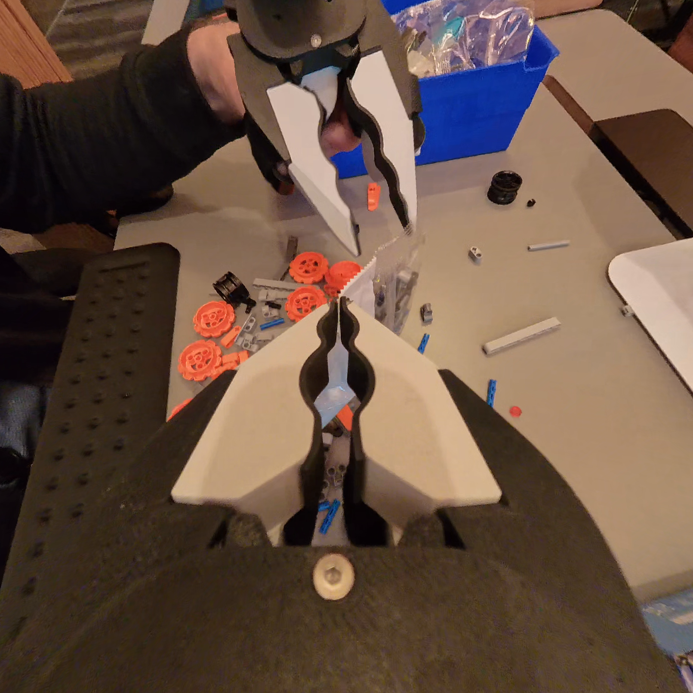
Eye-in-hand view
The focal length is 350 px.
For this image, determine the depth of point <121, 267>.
14.0 in
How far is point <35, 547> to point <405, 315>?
11.9 in
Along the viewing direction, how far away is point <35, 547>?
9.5 in
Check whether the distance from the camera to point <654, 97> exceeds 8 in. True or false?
True
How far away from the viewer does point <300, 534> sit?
9.9 in
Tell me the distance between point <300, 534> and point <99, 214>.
15.4 in
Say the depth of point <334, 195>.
7.8 in
